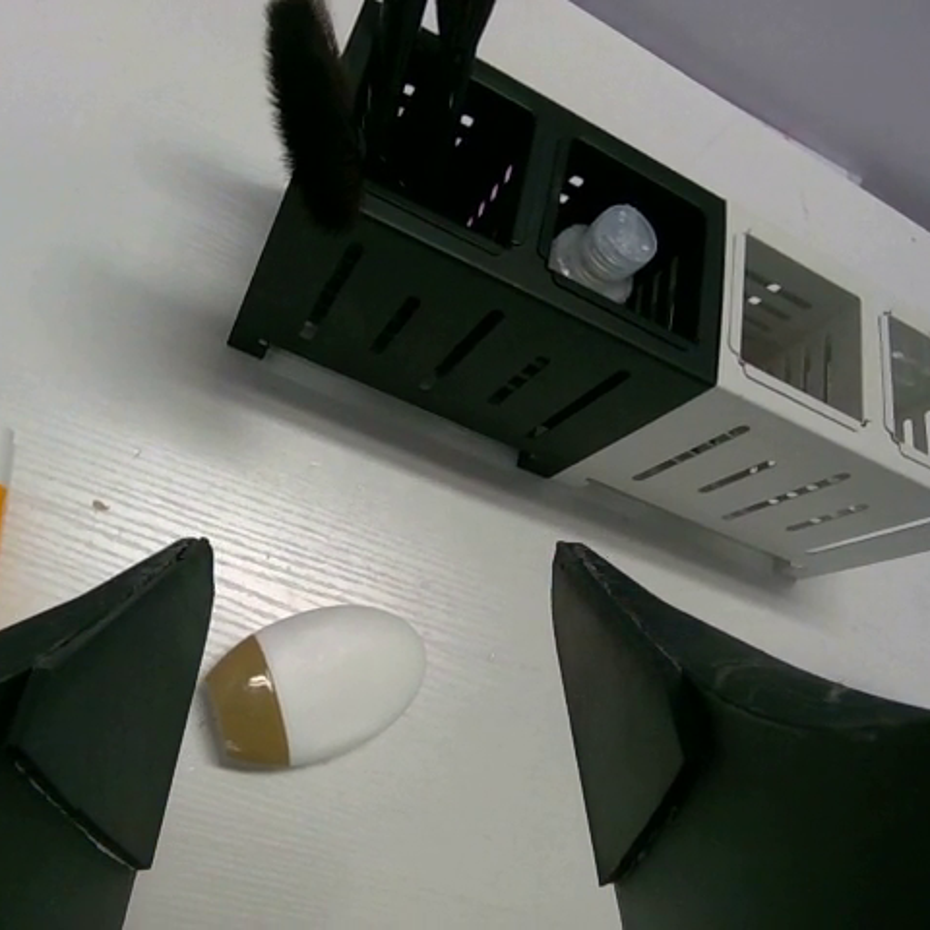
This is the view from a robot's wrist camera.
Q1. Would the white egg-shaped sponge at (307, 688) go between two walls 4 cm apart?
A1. no

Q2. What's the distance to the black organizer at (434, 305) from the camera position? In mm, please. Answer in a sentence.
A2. The distance between the lens and the black organizer at (434, 305) is 309 mm.

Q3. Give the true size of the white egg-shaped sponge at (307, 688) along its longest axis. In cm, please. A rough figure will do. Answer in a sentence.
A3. Physically, the white egg-shaped sponge at (307, 688) is about 10 cm in length.

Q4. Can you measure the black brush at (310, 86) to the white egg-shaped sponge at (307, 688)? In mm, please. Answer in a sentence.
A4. A straight line from the black brush at (310, 86) to the white egg-shaped sponge at (307, 688) would be 226 mm long.

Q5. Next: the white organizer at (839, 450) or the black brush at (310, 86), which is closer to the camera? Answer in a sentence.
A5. From the camera's viewpoint, the closer of the white organizer at (839, 450) and the black brush at (310, 86) is the black brush.

